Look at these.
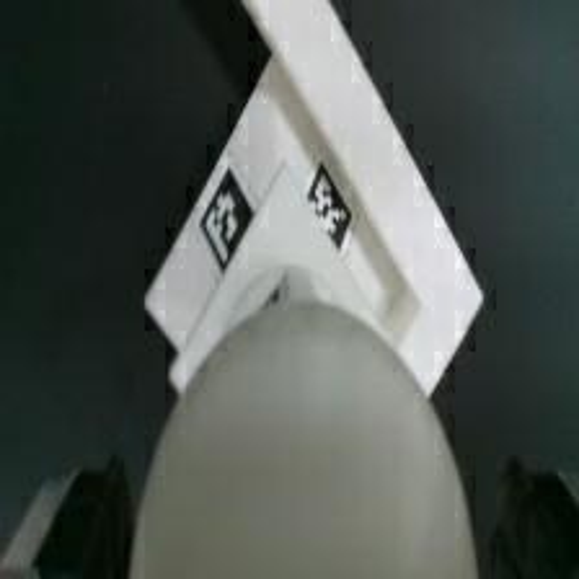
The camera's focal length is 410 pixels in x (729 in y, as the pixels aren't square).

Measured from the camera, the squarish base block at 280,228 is 0.132m away.
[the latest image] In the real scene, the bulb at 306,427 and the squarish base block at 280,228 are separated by 0.067m, point to point.
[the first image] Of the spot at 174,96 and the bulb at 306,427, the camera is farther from the spot at 174,96.
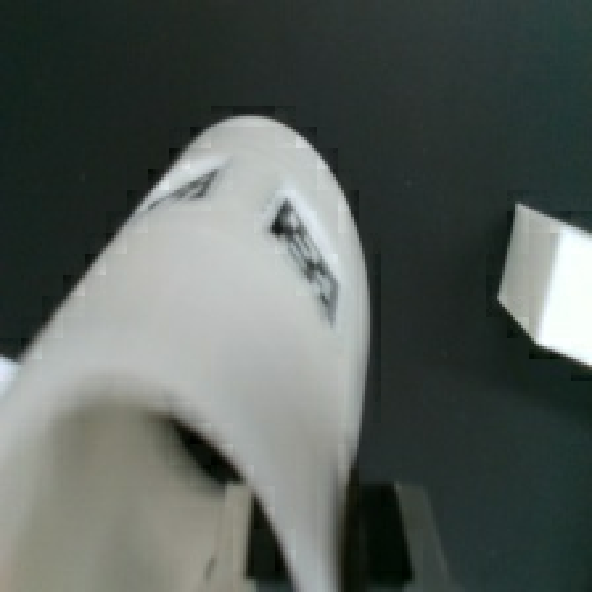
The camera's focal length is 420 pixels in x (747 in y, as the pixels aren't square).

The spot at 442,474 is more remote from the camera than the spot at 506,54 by 0.023m.
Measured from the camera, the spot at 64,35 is 0.152m away.
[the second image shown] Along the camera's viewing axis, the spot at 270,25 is 0.146m out.
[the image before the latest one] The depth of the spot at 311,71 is 0.159m.
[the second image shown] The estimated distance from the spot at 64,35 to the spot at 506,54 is 0.155m.
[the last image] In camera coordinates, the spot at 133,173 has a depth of 0.157m.
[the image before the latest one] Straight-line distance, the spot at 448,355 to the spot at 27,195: 0.191m.
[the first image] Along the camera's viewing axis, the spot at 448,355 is 0.181m out.
